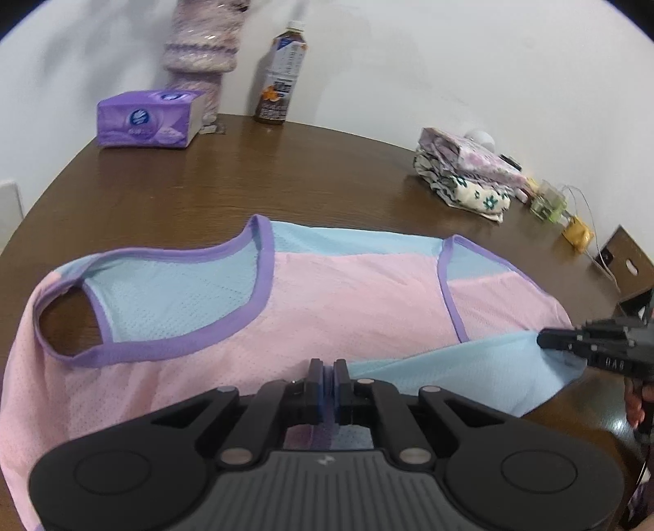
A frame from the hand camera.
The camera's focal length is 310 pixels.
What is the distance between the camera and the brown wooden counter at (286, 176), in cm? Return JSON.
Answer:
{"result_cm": 34.6}
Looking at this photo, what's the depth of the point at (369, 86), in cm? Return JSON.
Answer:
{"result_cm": 53.4}
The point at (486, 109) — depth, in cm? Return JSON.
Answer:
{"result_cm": 61.0}
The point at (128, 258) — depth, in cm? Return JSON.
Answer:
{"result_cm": 17.6}
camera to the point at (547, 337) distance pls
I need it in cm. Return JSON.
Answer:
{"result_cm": 24.9}
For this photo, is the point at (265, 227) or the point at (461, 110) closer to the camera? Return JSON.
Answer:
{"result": "point at (265, 227)"}
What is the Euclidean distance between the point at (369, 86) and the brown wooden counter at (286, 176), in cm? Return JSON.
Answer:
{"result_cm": 38.3}
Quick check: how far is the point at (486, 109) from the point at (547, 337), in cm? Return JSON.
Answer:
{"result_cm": 67.3}
